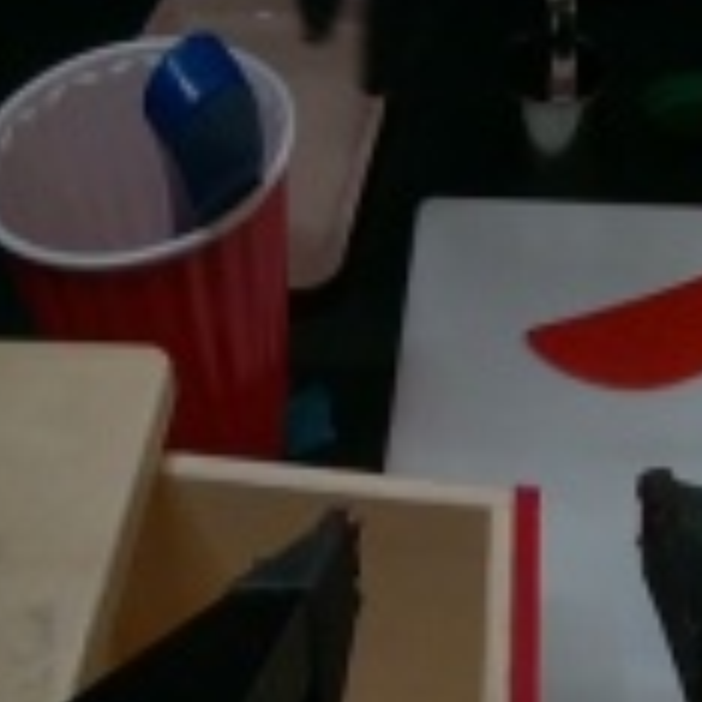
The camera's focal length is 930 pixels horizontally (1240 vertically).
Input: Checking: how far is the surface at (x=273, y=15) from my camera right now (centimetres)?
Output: 54.3 cm
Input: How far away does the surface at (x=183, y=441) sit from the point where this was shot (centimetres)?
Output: 29.0 cm
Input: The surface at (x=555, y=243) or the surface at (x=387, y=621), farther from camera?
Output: the surface at (x=555, y=243)
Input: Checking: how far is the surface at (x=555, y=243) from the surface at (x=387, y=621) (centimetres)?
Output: 20.0 cm
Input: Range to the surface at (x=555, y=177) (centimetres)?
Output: 42.7 cm
